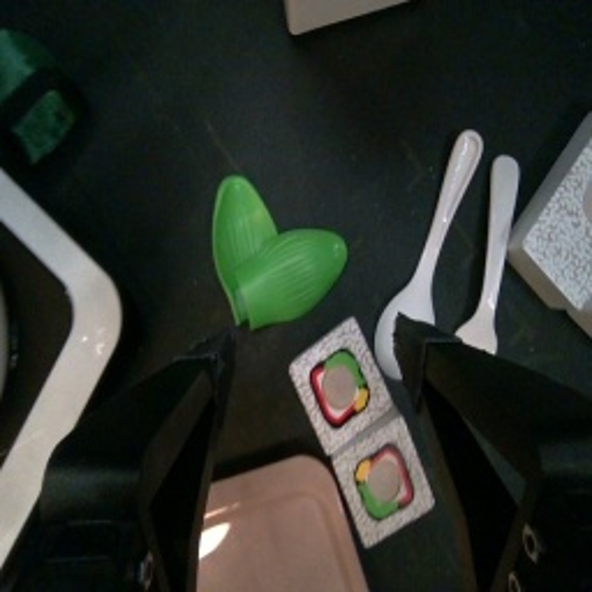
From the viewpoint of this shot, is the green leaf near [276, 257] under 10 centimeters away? No.
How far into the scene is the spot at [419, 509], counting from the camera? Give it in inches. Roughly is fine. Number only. 7
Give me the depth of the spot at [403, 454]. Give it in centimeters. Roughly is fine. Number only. 17
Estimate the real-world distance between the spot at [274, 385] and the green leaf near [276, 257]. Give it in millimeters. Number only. 53
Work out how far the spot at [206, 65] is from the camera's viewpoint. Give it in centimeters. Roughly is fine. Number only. 21
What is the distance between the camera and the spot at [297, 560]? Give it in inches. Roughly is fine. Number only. 8
